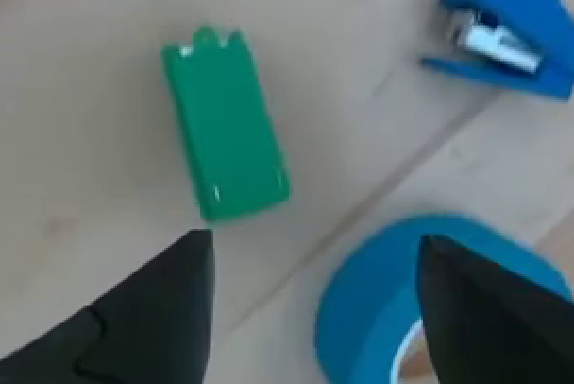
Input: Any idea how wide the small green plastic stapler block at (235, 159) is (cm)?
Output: Roughly 1.7 cm
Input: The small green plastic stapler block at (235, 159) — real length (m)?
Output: Roughly 0.038 m
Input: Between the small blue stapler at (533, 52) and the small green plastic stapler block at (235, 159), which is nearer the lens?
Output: The small green plastic stapler block
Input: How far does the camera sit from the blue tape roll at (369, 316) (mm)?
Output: Roughly 141 mm
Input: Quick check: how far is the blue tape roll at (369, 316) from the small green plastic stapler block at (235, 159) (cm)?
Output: Roughly 5.0 cm
